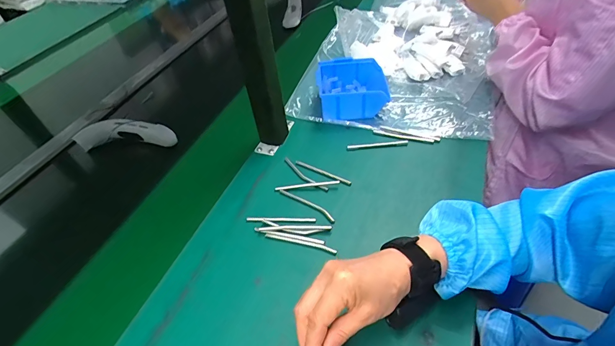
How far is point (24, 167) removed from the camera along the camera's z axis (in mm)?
663

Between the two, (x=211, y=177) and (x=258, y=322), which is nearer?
(x=258, y=322)

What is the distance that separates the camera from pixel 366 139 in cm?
61.4

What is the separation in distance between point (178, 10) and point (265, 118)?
1.827 metres

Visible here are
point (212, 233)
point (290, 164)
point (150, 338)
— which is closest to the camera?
point (150, 338)

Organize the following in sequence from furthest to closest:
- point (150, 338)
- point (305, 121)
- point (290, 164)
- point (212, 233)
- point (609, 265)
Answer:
point (305, 121)
point (290, 164)
point (212, 233)
point (150, 338)
point (609, 265)

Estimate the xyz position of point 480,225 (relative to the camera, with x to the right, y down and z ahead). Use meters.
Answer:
(0.187, 0.057, 0.361)

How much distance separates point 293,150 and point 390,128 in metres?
0.187

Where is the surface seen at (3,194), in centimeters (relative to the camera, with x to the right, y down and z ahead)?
(-58.2, 4.2, 64.2)

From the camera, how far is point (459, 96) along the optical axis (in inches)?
26.21

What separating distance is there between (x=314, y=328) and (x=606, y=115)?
624 millimetres

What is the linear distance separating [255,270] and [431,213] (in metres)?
0.244

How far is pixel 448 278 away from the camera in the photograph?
355mm

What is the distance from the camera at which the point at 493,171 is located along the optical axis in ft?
2.470

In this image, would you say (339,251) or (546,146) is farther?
(546,146)

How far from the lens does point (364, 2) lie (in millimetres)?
1152

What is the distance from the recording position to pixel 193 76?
71.9 centimetres

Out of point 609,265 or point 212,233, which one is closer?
point 609,265

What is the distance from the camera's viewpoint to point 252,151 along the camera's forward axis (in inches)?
24.45

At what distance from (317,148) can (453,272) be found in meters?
0.325

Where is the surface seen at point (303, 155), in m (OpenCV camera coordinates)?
(-0.006, -0.031, 0.595)

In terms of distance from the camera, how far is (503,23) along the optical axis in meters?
0.622

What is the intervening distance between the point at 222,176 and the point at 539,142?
25.14 inches
